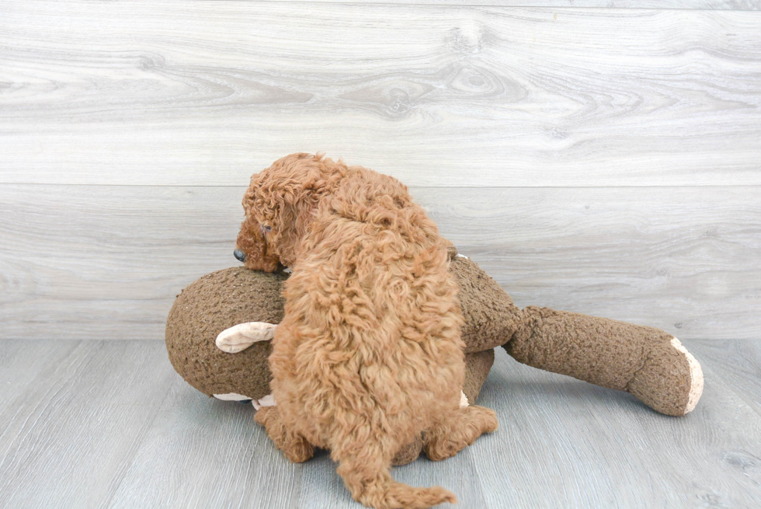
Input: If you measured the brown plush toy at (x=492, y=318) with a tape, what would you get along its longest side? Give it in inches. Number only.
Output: 20.5
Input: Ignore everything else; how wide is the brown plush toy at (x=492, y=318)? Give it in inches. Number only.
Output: 8.2
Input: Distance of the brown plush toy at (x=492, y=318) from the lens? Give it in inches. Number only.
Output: 28.6
